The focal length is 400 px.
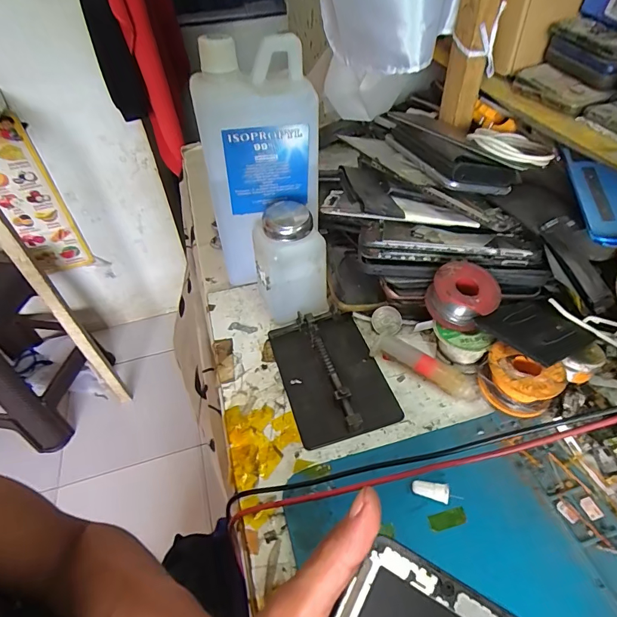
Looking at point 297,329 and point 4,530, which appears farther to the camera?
point 297,329

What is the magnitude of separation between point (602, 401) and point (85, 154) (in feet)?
4.702

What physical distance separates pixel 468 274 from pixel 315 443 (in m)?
0.181

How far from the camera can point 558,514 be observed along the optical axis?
0.845 feet

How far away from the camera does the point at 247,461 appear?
289 millimetres

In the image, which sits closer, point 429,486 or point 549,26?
point 429,486

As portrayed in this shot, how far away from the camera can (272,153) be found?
1.062 feet

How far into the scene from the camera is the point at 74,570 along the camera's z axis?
0.293 m

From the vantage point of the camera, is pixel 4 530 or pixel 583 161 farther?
pixel 583 161

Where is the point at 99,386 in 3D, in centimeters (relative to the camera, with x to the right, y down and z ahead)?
(-73.9, 27.6, 143.0)

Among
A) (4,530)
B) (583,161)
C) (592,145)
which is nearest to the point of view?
(4,530)

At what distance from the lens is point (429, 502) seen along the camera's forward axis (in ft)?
0.865

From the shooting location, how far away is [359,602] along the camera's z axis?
0.163 m

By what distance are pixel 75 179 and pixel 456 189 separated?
1333 millimetres

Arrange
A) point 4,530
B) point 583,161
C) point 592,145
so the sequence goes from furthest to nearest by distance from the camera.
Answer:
1. point 583,161
2. point 592,145
3. point 4,530

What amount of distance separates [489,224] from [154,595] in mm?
354

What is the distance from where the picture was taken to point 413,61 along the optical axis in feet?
1.166

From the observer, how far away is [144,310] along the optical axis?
1.671 meters

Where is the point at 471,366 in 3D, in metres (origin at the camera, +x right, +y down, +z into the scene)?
(0.134, 0.048, 0.334)

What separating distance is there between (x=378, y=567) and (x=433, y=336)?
22.6cm

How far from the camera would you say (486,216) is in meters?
0.331

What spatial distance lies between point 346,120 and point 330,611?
500 millimetres

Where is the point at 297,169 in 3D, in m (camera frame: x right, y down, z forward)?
(-0.009, -0.116, 0.338)
